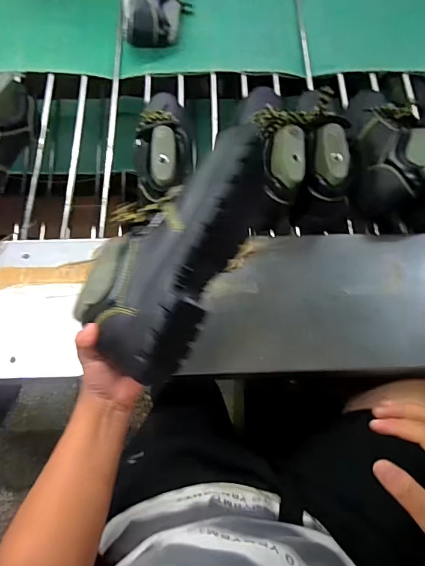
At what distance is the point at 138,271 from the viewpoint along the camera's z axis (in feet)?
1.339

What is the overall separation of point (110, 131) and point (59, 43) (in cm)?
29.2

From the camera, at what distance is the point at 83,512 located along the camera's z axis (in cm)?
41.4

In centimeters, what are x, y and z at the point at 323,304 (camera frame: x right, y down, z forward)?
(18.2, 4.1, 67.8)

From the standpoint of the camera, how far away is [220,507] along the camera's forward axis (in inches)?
19.14

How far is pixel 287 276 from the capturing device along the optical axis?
68.1 cm

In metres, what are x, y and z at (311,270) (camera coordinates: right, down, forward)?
(0.165, -0.017, 0.687)

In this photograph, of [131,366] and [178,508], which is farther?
[178,508]

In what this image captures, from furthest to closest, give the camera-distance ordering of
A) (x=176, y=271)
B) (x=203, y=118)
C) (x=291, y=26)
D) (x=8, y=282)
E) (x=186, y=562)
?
(x=291, y=26) > (x=203, y=118) > (x=8, y=282) > (x=176, y=271) > (x=186, y=562)

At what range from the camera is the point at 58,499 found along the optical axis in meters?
0.401

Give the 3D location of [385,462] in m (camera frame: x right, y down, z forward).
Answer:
(0.135, 0.143, 0.313)

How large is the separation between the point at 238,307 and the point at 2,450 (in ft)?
3.486

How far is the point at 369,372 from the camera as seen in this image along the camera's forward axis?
2.150 ft

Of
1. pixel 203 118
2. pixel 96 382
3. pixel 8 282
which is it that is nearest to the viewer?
pixel 96 382

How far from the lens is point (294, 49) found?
98.9cm

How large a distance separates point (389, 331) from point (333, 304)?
0.102 meters

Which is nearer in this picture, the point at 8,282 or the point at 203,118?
the point at 8,282

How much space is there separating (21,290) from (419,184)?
27.11 inches

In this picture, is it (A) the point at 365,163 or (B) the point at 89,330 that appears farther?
(A) the point at 365,163

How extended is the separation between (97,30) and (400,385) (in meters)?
1.014

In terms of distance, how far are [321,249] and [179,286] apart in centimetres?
38.2

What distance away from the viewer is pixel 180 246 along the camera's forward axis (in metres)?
0.387

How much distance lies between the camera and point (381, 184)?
29.91 inches
